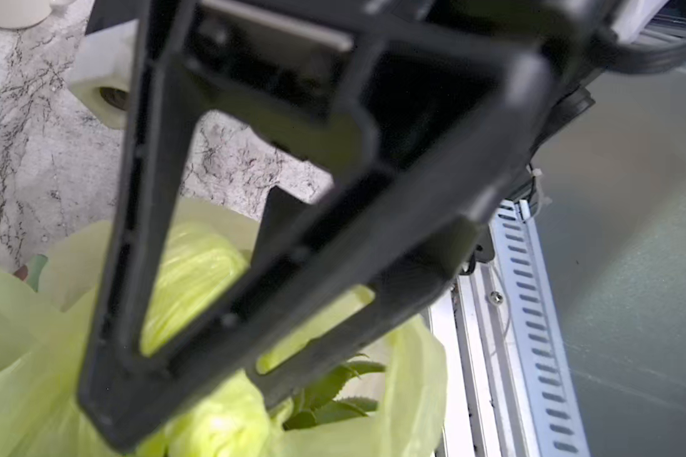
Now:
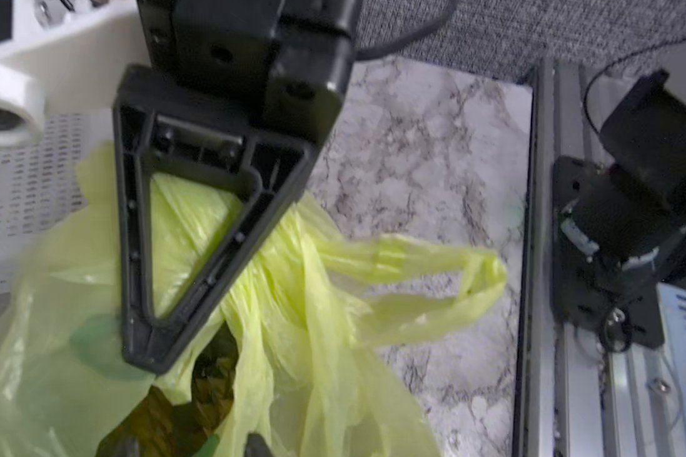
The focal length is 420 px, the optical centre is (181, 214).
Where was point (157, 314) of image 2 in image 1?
moved
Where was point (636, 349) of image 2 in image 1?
[477, 267]
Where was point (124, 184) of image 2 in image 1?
moved
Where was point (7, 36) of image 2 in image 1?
moved
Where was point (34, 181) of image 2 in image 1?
out of view
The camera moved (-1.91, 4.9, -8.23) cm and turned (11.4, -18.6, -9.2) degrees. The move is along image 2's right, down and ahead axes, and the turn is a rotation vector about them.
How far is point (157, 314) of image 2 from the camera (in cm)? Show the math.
Match in image 1: it moved, so can't triangulate
Depth by eye ≈ 13.1 cm
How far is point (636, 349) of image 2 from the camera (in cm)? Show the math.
Match in image 1: (477, 267)
Lens distortion: small, but non-square pixels can throw off triangulation
Depth by eye ≈ 32.4 cm
